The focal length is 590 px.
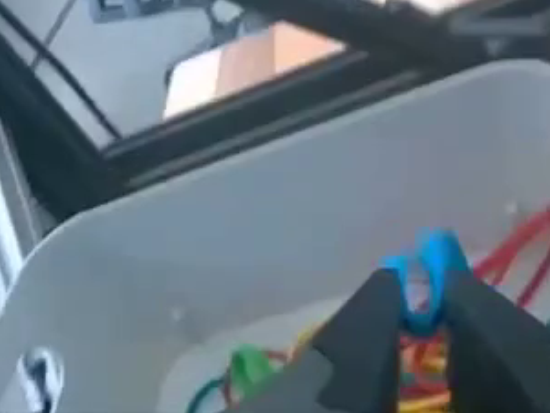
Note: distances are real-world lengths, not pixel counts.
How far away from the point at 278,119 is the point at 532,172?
6.91 inches

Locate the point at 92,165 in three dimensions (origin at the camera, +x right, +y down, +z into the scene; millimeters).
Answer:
(-94, -22, 333)

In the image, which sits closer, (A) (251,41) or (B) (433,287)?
(B) (433,287)

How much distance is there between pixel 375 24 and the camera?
27.5 centimetres

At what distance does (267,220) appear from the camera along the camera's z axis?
0.224 m

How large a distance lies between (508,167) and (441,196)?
2.7 centimetres

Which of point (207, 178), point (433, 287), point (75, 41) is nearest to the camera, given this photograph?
point (433, 287)

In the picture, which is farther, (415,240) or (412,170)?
(415,240)

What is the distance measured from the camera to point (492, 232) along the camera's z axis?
22.6 centimetres

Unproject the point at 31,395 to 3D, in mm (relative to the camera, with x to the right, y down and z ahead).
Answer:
(-77, 61, 205)

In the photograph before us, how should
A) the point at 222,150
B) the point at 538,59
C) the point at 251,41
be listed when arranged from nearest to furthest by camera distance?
the point at 538,59 < the point at 222,150 < the point at 251,41

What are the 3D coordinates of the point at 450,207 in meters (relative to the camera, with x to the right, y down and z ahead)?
(0.066, 0.000, 0.219)

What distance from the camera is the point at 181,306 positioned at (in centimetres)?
25.1

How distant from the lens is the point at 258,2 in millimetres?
268

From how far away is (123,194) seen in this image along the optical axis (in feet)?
1.140

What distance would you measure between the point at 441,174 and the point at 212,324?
115 millimetres

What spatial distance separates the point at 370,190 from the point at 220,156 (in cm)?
14.6

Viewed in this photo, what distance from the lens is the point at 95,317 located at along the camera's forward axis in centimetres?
23.3

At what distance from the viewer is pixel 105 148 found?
13.99 inches

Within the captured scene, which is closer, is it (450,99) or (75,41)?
(450,99)

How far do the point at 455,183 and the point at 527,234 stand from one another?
34mm

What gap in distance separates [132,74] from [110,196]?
220.6 cm

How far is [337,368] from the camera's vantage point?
0.224ft
